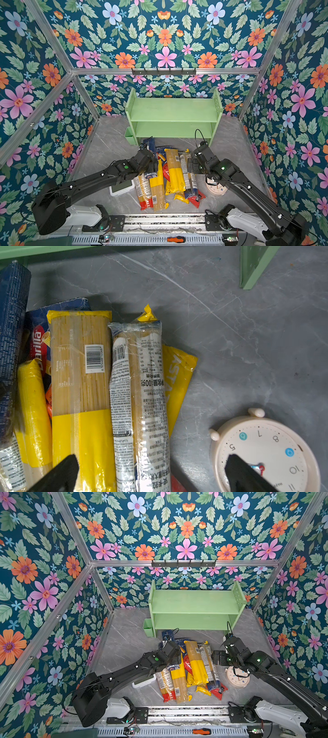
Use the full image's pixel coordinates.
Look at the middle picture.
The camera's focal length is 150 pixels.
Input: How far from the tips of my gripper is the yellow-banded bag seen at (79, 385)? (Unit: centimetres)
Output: 14.0 centimetres
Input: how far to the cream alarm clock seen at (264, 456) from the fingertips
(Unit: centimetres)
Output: 19.9 centimetres
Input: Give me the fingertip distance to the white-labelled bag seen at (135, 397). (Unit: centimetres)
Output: 10.5 centimetres
